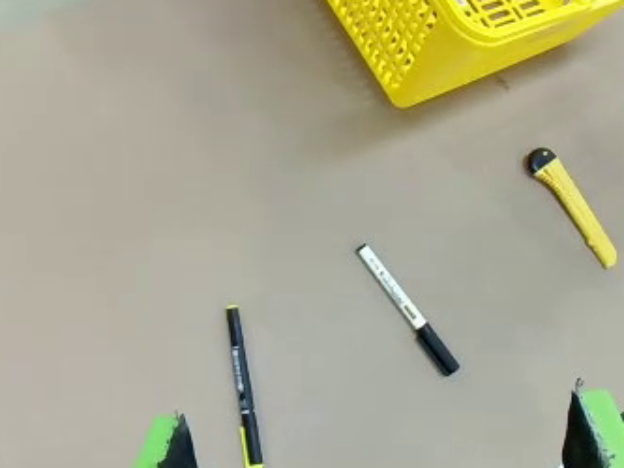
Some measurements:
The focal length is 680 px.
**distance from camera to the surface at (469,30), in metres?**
0.458m.

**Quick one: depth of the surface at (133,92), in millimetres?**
581mm.

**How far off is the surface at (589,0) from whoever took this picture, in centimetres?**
51.2cm.

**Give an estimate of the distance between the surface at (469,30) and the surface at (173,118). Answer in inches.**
10.6in.

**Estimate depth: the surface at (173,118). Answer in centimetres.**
58.4cm.

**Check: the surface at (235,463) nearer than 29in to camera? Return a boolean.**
True

